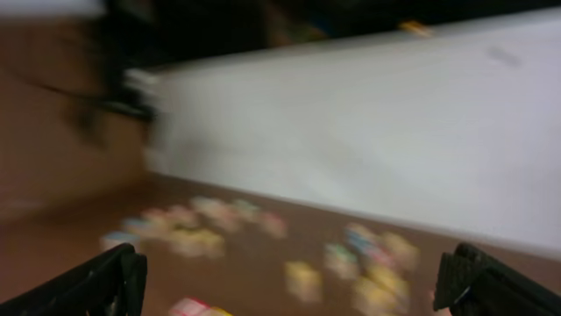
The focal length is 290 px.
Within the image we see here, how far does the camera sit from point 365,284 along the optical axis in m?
0.389

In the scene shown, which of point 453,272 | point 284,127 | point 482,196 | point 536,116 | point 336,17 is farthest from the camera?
point 284,127

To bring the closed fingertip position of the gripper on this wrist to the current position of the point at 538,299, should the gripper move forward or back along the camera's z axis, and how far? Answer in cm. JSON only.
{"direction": "back", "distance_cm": 3.5}

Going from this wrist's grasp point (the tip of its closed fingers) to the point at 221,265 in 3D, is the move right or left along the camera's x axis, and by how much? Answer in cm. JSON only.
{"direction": "left", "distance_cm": 10.0}

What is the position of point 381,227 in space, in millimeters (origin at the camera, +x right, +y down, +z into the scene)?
(222, 151, 607)

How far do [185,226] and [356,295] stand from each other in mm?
410

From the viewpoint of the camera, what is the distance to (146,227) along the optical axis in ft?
2.173

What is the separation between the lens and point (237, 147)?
876 mm

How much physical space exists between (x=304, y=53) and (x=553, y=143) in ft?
1.651

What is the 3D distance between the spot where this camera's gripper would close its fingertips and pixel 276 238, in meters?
0.508

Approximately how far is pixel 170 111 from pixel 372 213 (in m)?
0.760

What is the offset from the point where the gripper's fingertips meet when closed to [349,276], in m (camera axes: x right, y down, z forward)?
(0.114, 0.157, 0.358)

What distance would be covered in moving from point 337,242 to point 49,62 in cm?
90.0

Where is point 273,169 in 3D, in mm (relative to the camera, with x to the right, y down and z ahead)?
(-11, 36, 812)

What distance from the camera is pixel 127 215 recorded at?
2.420 ft

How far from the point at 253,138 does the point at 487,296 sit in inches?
30.43

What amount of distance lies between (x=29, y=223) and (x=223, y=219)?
1.666 ft

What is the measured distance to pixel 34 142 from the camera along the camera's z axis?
2.554 ft

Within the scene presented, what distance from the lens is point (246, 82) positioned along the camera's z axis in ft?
2.613

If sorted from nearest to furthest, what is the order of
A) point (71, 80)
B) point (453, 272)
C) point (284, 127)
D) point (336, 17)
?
1. point (453, 272)
2. point (336, 17)
3. point (284, 127)
4. point (71, 80)

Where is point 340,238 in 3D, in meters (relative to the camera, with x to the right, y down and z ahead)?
(0.126, 0.163, 0.571)

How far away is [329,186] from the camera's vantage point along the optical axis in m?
0.723

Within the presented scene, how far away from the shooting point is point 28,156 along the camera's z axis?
2.520ft

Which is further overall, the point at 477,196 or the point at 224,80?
the point at 224,80

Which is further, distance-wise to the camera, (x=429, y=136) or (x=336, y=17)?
(x=336, y=17)

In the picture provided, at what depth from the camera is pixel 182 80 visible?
37.05 inches

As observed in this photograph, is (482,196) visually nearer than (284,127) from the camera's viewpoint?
Yes
